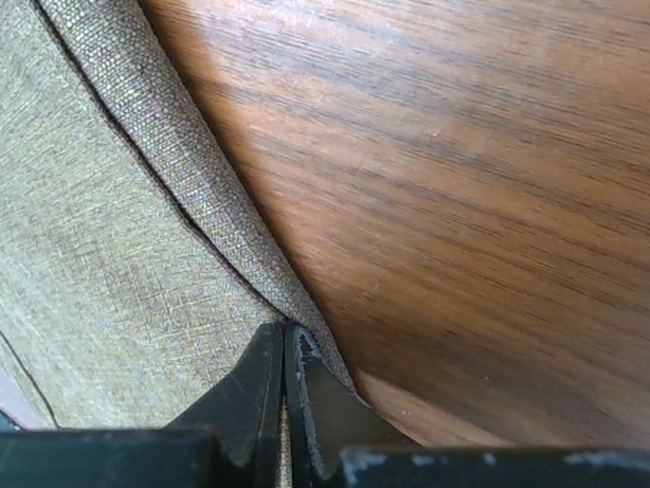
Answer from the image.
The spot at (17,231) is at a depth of 20cm.
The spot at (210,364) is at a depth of 18cm.
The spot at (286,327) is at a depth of 14cm.
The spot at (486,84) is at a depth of 9cm.
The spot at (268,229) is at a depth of 14cm.
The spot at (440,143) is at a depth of 10cm.
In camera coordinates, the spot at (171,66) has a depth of 12cm.
